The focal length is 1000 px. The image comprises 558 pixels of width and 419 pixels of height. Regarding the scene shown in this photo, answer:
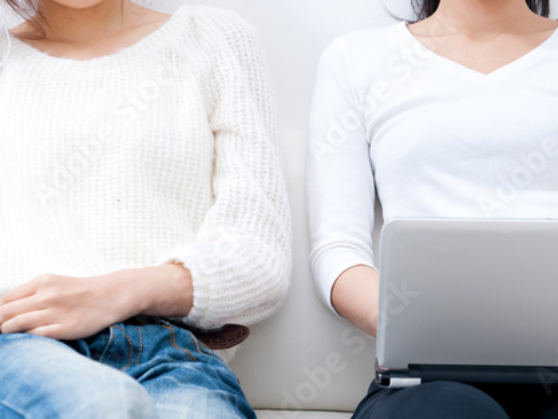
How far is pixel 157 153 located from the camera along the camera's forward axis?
132cm

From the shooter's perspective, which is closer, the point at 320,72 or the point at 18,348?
the point at 18,348

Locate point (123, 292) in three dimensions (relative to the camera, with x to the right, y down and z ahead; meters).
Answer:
(-0.18, 0.10, 1.20)

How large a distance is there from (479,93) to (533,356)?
0.43m

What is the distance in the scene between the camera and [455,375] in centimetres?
113

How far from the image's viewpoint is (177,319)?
4.20ft

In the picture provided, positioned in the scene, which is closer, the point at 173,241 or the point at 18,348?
the point at 18,348

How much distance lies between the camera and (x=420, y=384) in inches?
44.6

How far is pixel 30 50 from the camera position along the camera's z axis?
1401 mm

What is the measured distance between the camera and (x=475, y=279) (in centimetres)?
100

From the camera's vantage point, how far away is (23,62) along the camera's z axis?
1.38 metres

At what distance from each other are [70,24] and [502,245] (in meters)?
0.74

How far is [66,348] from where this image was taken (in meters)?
1.10

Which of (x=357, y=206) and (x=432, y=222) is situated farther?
(x=357, y=206)

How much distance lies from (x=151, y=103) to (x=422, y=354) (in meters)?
0.50

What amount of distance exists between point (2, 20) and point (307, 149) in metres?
0.55

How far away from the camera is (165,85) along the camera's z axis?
4.50 feet

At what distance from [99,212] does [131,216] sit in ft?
0.14

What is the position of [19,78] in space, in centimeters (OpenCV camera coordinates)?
(-36, -18, 136)

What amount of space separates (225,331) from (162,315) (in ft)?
0.40

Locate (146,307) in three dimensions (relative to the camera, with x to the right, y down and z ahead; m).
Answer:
(-0.16, 0.12, 1.22)
